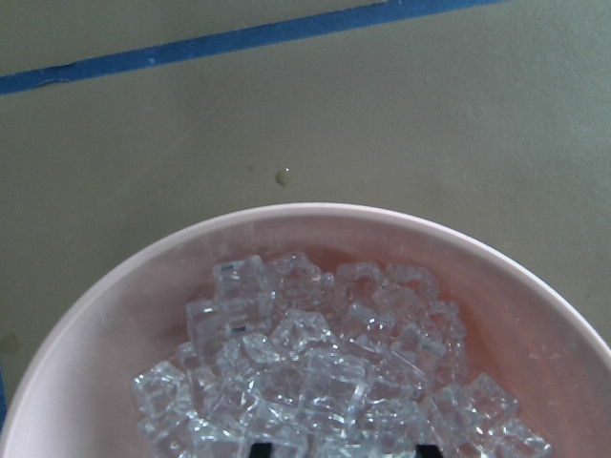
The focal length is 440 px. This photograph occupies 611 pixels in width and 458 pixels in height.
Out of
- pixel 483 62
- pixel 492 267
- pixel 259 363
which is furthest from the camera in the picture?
pixel 483 62

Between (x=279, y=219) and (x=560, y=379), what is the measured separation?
11.2 cm

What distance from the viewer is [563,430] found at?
16.2cm

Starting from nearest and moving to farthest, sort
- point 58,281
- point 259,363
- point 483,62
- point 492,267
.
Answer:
1. point 492,267
2. point 259,363
3. point 483,62
4. point 58,281

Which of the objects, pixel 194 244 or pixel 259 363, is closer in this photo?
pixel 194 244

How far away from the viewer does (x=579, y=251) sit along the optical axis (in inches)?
8.45

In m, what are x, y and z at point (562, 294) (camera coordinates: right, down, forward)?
(0.126, 0.033, 0.216)

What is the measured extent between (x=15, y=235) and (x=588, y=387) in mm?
269

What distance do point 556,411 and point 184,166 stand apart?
0.196 m

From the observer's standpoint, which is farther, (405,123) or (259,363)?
(405,123)

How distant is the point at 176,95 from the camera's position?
22.8 centimetres

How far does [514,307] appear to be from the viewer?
0.148 m

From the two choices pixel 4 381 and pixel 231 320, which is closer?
pixel 231 320

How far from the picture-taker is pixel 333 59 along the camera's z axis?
0.221 metres

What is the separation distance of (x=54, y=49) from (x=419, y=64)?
0.189 metres

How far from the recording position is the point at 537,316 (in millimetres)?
141

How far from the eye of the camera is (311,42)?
22.1cm

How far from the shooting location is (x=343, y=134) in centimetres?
22.2

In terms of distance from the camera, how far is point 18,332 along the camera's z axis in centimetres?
23.9

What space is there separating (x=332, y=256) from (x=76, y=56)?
0.572 feet

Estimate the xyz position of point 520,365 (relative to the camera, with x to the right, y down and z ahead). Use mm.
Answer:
(81, 53, 167)

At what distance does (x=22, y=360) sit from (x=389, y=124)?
0.762 ft

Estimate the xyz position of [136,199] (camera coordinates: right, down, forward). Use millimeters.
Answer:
(-89, -15, 231)
